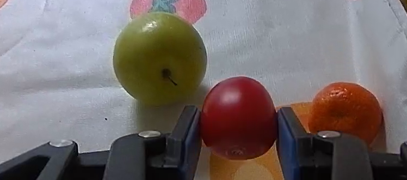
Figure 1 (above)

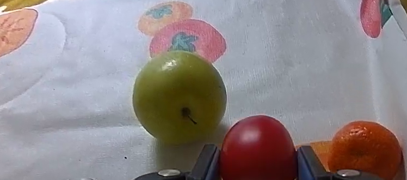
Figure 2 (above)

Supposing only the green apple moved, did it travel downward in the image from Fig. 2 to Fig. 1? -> no
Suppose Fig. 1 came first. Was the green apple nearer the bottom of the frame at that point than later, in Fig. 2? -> no
